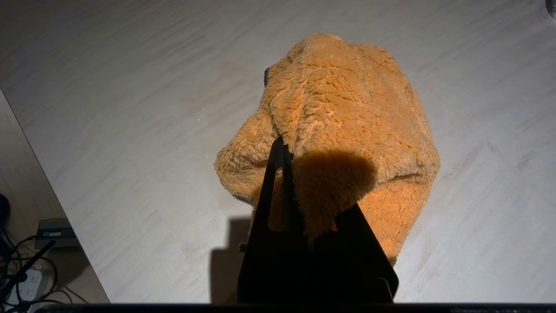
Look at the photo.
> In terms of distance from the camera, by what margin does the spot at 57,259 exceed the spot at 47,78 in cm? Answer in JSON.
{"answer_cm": 66.8}
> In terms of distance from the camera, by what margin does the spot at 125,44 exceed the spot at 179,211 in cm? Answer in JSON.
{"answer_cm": 5.6}
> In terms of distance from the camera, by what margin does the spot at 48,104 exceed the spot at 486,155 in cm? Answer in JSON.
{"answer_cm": 4.5}
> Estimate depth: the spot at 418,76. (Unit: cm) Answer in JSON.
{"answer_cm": 26.5}
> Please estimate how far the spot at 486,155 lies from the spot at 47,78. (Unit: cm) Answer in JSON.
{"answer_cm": 43.4}
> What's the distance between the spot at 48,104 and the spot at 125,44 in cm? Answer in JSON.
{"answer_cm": 9.9}
